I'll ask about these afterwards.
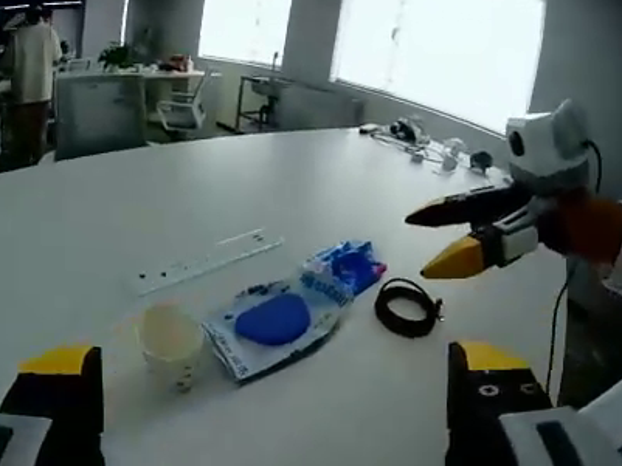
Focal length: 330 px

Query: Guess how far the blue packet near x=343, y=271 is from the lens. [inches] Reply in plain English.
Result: Seen from the camera, the blue packet near x=343, y=271 lies at a depth of 21.4 inches.
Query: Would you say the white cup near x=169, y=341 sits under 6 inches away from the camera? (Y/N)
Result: N
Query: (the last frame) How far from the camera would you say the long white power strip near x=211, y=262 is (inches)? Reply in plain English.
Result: The distance from the camera to the long white power strip near x=211, y=262 is 20.2 inches.
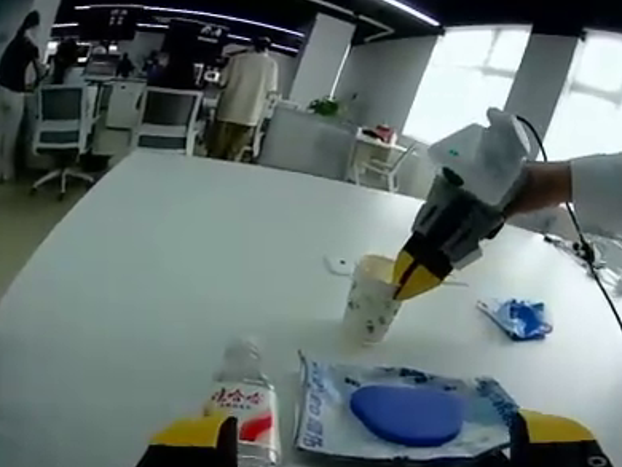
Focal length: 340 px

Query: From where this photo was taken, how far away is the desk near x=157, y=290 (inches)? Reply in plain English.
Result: The camera sees the desk near x=157, y=290 at a depth of 14.1 inches.
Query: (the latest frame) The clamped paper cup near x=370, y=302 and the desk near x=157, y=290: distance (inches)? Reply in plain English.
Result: distance from the clamped paper cup near x=370, y=302 to the desk near x=157, y=290 is roughly 9.6 inches
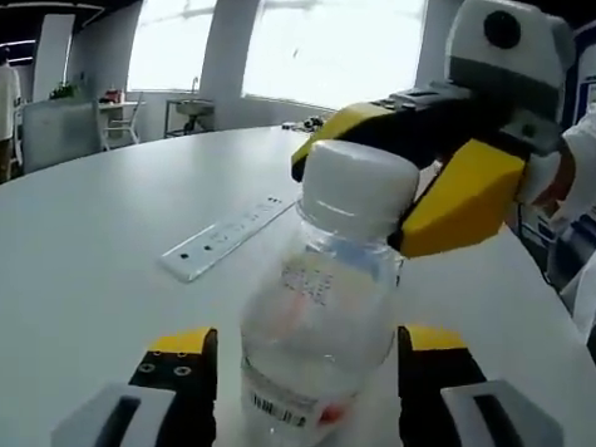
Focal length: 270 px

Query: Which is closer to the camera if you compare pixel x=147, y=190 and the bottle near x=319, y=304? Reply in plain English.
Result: Out of pixel x=147, y=190 and the bottle near x=319, y=304, closest to the camera is the bottle near x=319, y=304.
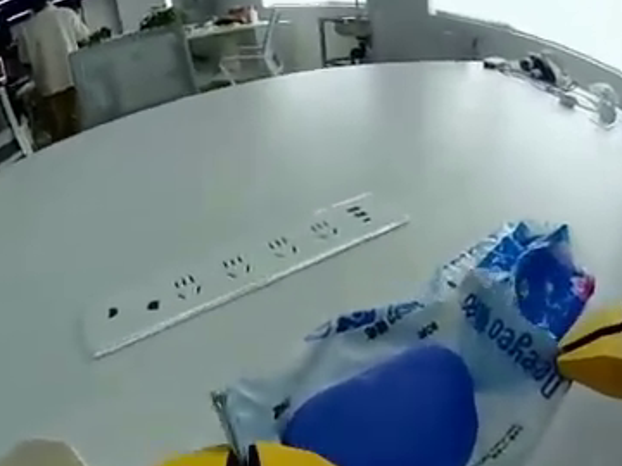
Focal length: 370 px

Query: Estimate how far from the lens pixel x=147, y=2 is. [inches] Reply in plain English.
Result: Relative to the camera, pixel x=147, y=2 sits at a depth of 165.1 inches.
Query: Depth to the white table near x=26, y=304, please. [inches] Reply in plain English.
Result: The white table near x=26, y=304 lies at roughly 9.8 inches from the camera.
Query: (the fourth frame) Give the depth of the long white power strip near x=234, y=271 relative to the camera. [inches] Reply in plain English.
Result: The long white power strip near x=234, y=271 sits 11.0 inches from the camera.
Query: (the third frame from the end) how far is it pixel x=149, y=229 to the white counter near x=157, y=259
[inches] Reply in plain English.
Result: In the real scene, pixel x=149, y=229 and the white counter near x=157, y=259 are separated by 3.8 inches, point to point.
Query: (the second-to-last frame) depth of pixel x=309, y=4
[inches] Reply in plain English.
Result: Relative to the camera, pixel x=309, y=4 sits at a depth of 79.7 inches.
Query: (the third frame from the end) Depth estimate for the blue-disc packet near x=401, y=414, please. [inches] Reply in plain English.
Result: Along the camera's viewing axis, the blue-disc packet near x=401, y=414 is 9.8 inches out.
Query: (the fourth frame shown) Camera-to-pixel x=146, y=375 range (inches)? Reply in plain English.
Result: Pixel x=146, y=375 has a depth from the camera of 7.9 inches.
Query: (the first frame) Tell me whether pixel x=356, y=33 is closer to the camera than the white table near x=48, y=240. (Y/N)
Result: N
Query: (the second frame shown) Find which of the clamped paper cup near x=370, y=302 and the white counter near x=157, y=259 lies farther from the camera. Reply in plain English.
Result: Out of the clamped paper cup near x=370, y=302 and the white counter near x=157, y=259, the one further from the camera is the white counter.
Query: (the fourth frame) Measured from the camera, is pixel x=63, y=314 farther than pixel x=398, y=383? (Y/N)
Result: Y
